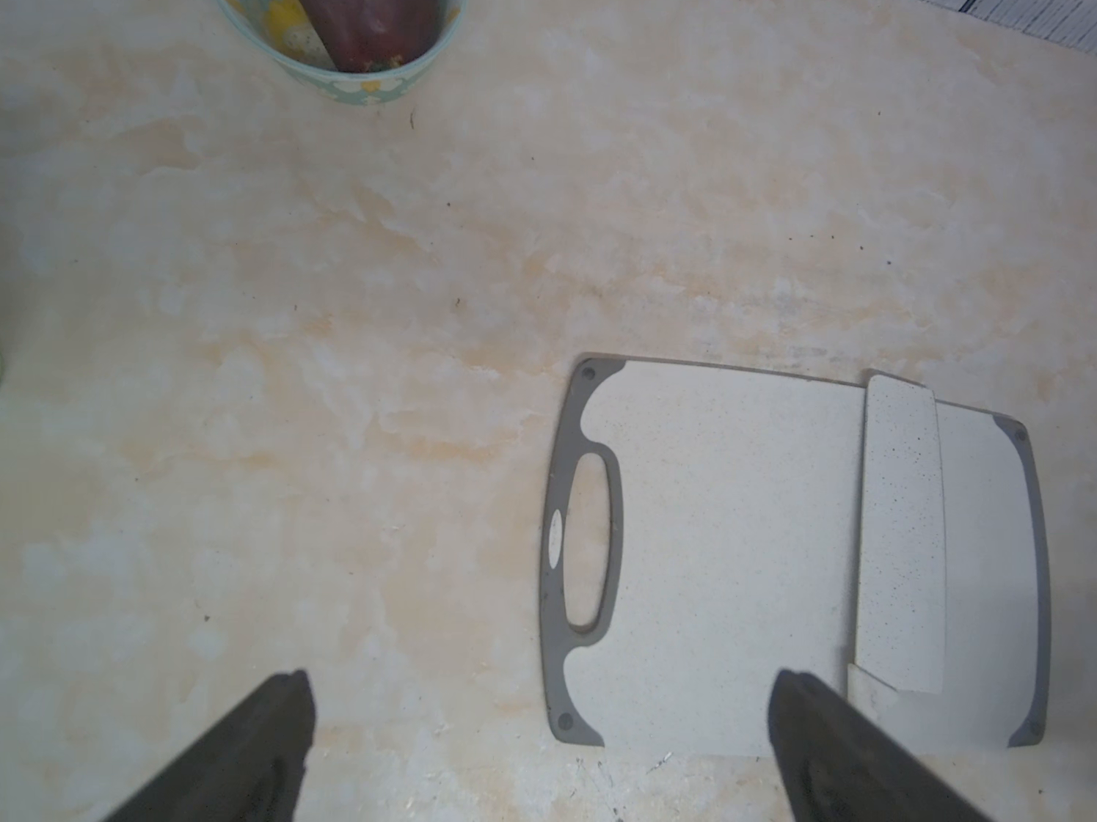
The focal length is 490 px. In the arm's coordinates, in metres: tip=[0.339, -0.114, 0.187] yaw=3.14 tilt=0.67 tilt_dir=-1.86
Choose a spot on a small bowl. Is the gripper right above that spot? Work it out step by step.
Small bowl: pixel (340, 83)
Where the gripper would land: (453, 557)
Error right in the image: about -0.062 m
Error up in the image: about 0.214 m
Image right, in the arm's axes = (cos(yaw), sin(yaw)) = (cos(3.14), sin(3.14)) = (-1.000, 0.002)
Image up, in the arm's axes = (-sin(yaw), cos(yaw)) = (-0.002, -1.000)
Move = error right * image right + error up * image up = -0.062 * (-1.000, 0.002) + 0.214 * (-0.002, -1.000) = (0.062, -0.214) m
Goal = tip + move = (0.339, -0.114) + (0.062, -0.214) = (0.401, -0.328) m
Length of the move = sqrt(0.062^2 + (-0.214)^2) = 0.223 m
Lined up (within 0.02 m)? 0.223 >= 0.02, so no
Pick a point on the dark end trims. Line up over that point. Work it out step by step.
Dark end trims: pixel (1037, 551)
Where the gripper would land: (453, 557)
Error right in the image: about 0.391 m
Error up in the image: about -0.008 m
Image right, in the arm's axes = (cos(yaw), sin(yaw)) = (cos(3.14), sin(3.14)) = (-1.000, 0.002)
Image up, in the arm's axes = (-sin(yaw), cos(yaw)) = (-0.002, -1.000)
Move = error right * image right + error up * image up = 0.391 * (-1.000, 0.002) + (-0.008) * (-0.002, -1.000) = (-0.391, 0.009) m
Goal = tip + move = (0.339, -0.114) + (-0.391, 0.009) = (-0.052, -0.105) m
Length of the move = sqrt((-0.391)^2 + 0.009^2) = 0.391 m
Lined up before the move (within 0.02 m)? 0.391 >= 0.02, so no
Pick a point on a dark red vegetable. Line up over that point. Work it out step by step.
Dark red vegetable: pixel (365, 3)
Where the gripper would land: (453, 557)
Error right in the image: about -0.049 m
Error up in the image: about 0.238 m
Image right, in the arm's axes = (cos(yaw), sin(yaw)) = (cos(3.14), sin(3.14)) = (-1.000, 0.002)
Image up, in the arm's axes = (-sin(yaw), cos(yaw)) = (-0.002, -1.000)
Move = error right * image right + error up * image up = -0.049 * (-1.000, 0.002) + 0.238 * (-0.002, -1.000) = (0.049, -0.238) m
Goal = tip + move = (0.339, -0.114) + (0.049, -0.238) = (0.388, -0.352) m
Length of the move = sqrt(0.049^2 + (-0.238)^2) = 0.243 m
Lined up before the move (within 0.02 m)? 0.243 >= 0.02, so no
